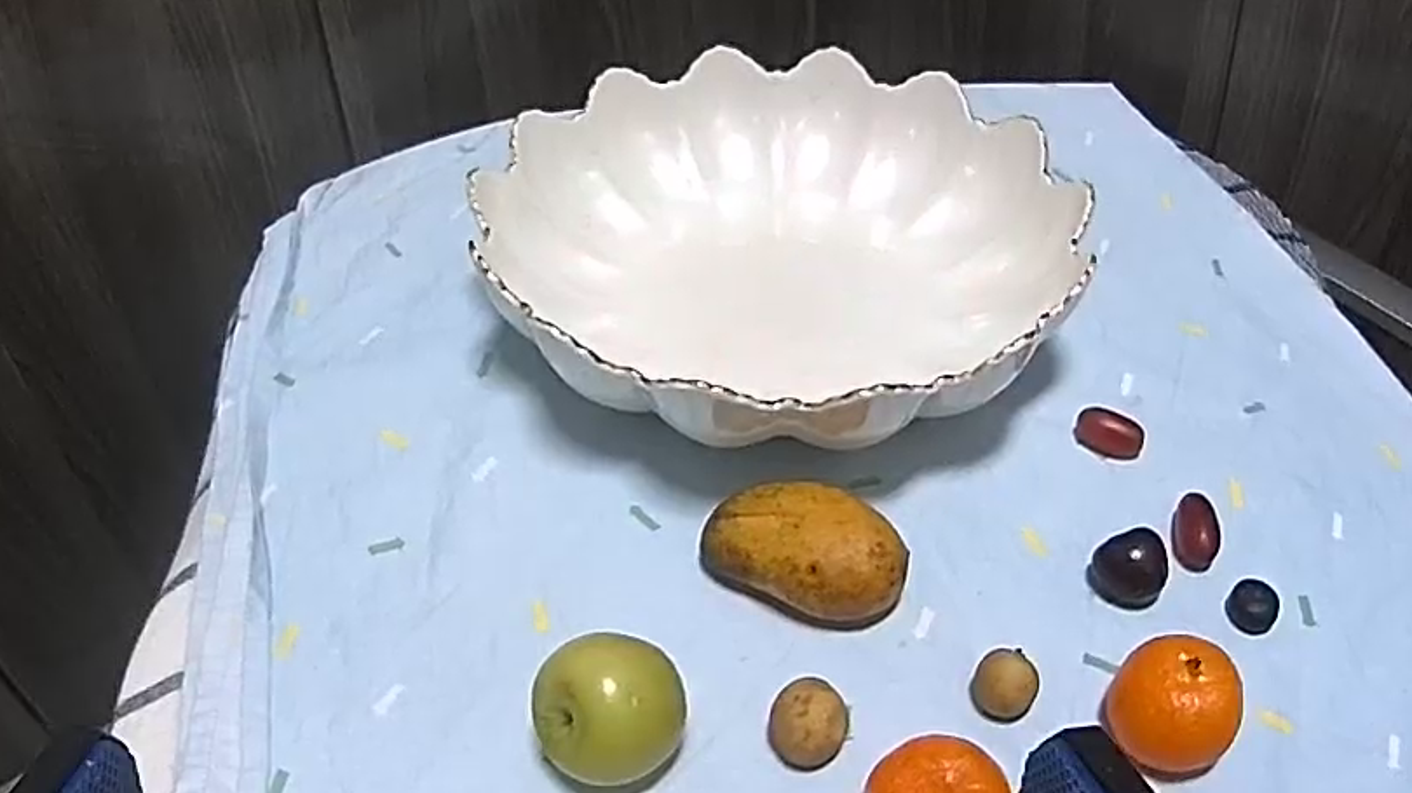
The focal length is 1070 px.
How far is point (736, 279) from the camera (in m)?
0.514
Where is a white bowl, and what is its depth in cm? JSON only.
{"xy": [820, 257], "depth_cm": 52.3}
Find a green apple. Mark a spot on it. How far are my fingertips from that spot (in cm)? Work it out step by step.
Where the fingertips would meet: at (578, 710), depth ≈ 13.1 cm
Green apple: at (607, 696), depth ≈ 31.1 cm
Forward = object depth - fingertip depth = 31.1 - 13.1 = 18.0 cm
Right of the fingertips ≈ 0.8 cm
Down from the fingertips ≈ 4.4 cm
Straight-line distance = √(forward² + right² + down²) = √(18.0² + 0.8² + 4.4²) = 18.5 cm
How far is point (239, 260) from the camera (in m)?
0.675
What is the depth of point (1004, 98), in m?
0.633
